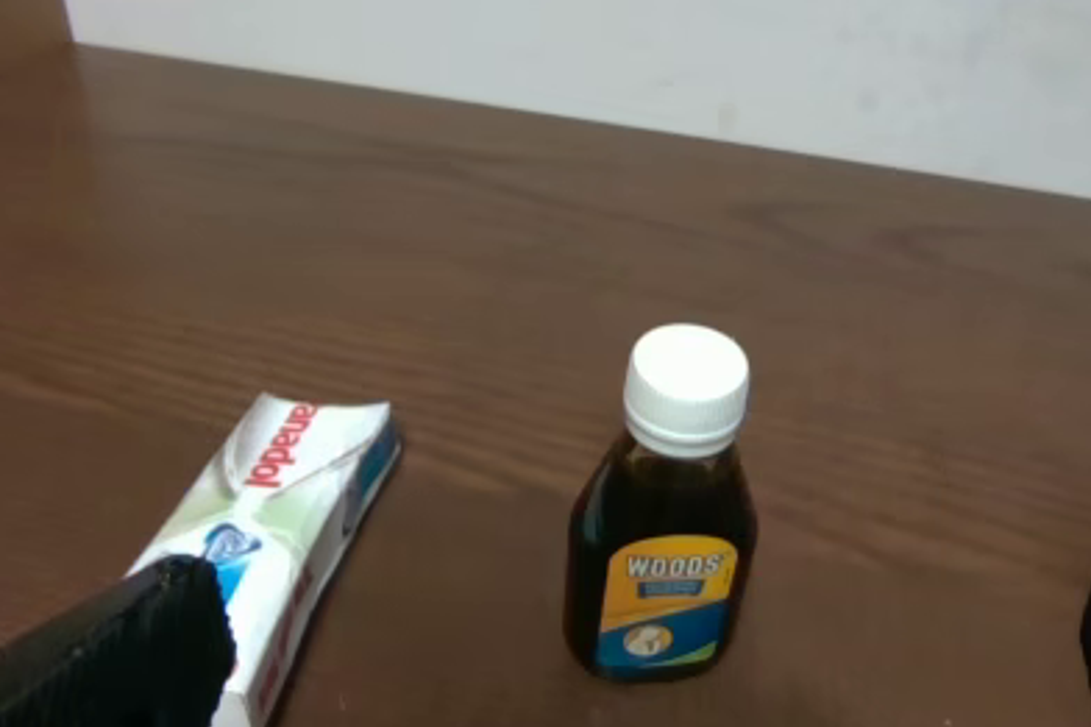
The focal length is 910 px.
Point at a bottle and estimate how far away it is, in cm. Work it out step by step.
Position in the image: (663, 527)
Edge pixels: (576, 498), (754, 507)
Span in pixels = sqrt((754 - 576)^2 + (507 - 498)^2) = 178 px
Real span: about 4.8 cm
Distance from the camera = focal length * real span / span in pixels = 910 * 4.8 / 178 = 24.5 cm
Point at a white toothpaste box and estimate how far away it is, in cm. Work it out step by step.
Position in the image: (274, 508)
Edge pixels: (175, 512), (325, 586)
Span in pixels = sqrt((325 - 175)^2 + (586 - 512)^2) = 167 px
Real span: about 5.0 cm
Distance from the camera = focal length * real span / span in pixels = 910 * 5.0 / 167 = 27.2 cm
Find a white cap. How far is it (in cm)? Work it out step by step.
Position in the image: (688, 360)
Edge pixels: (675, 454), (696, 327)
Span in pixels = sqrt((696 - 675)^2 + (454 - 327)^2) = 129 px
Real span: about 3.2 cm
Distance from the camera = focal length * real span / span in pixels = 910 * 3.2 / 129 = 22.6 cm
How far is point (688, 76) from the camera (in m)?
0.593
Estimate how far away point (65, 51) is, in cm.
64.9
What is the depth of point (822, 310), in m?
0.449
